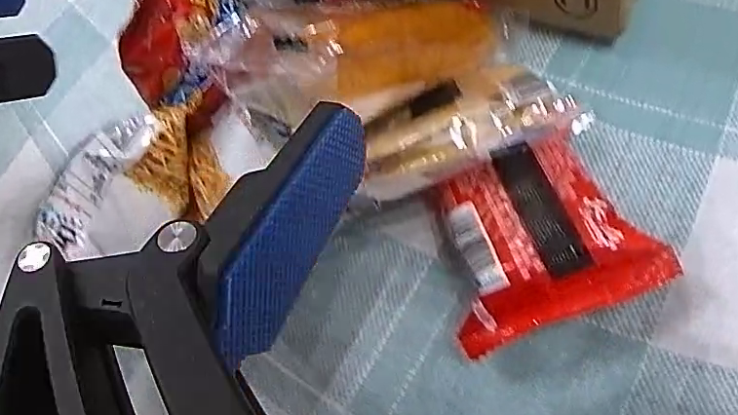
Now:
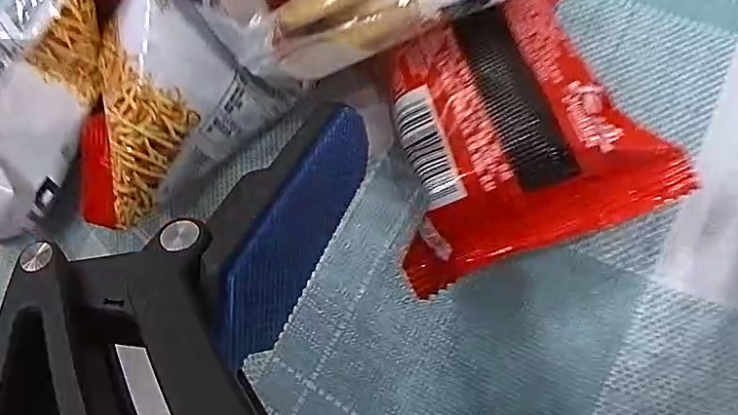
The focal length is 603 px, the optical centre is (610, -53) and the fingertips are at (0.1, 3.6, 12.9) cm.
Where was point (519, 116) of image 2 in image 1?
[546, 224]
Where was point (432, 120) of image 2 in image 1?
[479, 228]
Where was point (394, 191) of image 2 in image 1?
[446, 282]
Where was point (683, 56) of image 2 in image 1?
[670, 173]
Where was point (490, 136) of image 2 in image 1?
[524, 239]
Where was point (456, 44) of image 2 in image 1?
[494, 171]
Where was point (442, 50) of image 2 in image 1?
[483, 175]
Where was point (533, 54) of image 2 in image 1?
[554, 178]
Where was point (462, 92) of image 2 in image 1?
[501, 206]
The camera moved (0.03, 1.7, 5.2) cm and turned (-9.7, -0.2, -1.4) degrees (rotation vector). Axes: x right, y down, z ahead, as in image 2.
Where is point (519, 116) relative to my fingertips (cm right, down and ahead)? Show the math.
In image 1: (546, 224)
Lens distortion: too large to triangulate
Depth ≈ 14.4 cm
Right of the camera ≈ -2.3 cm
Down from the camera ≈ 4.2 cm
Offset = (right, down, depth) − fingertips = (-2.3, 4.2, 14.4) − (0.1, 3.6, 12.9) = (-2.4, 0.6, 1.5) cm
Between the fingers? maybe
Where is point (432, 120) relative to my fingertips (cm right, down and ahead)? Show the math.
In image 1: (479, 228)
Lens distortion: too large to triangulate
Depth ≈ 14.4 cm
Right of the camera ≈ -4.5 cm
Down from the camera ≈ 4.4 cm
Offset = (right, down, depth) − fingertips = (-4.5, 4.4, 14.4) − (0.1, 3.6, 12.9) = (-4.6, 0.8, 1.5) cm
Between the fingers? maybe
